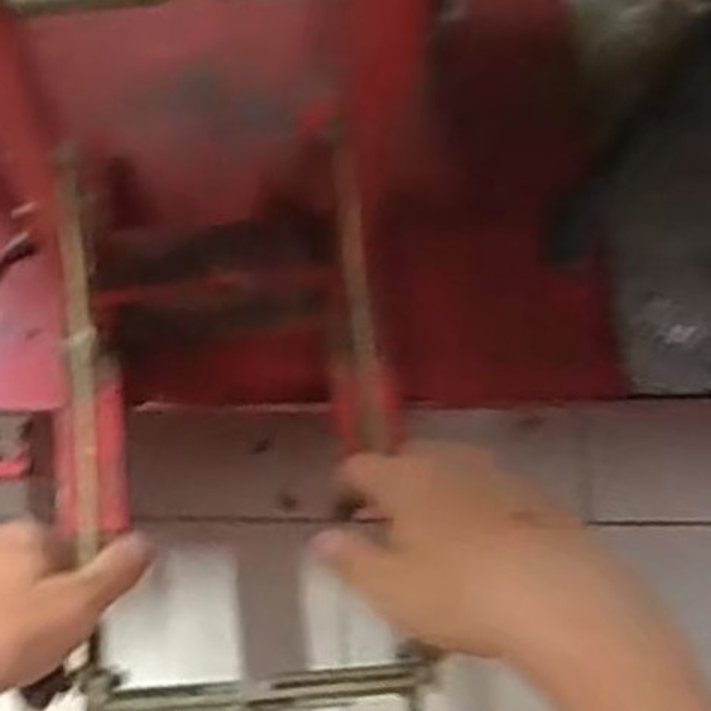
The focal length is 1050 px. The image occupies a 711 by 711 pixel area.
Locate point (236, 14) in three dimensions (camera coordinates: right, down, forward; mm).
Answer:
(-88, -252, 759)

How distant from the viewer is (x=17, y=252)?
705mm

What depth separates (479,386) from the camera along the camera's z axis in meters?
0.71

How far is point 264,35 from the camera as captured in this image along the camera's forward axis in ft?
2.50

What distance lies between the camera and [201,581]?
0.83 metres

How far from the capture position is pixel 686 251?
0.74 meters

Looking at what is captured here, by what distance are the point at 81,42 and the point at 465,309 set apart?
1.095 ft

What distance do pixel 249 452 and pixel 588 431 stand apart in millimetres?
280

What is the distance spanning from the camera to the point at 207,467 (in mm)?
878

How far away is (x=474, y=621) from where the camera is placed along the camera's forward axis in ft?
1.17

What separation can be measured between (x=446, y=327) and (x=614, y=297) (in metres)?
0.12

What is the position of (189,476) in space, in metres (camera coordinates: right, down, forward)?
(-0.140, 0.102, 0.878)

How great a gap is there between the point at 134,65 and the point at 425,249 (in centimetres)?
25.4

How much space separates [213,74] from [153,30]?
0.177ft

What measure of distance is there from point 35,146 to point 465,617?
272mm

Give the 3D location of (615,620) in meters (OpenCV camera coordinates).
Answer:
(0.080, 0.083, 0.343)

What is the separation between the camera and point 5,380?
704mm

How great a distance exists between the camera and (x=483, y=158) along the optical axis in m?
0.74
